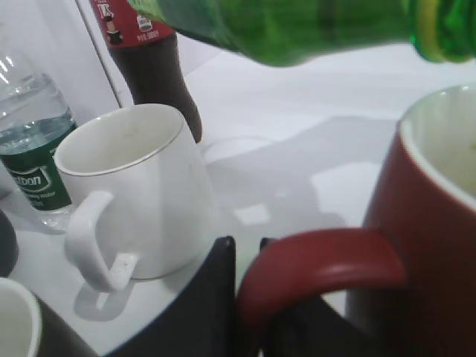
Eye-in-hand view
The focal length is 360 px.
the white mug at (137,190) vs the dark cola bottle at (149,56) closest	white mug
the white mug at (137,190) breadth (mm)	84
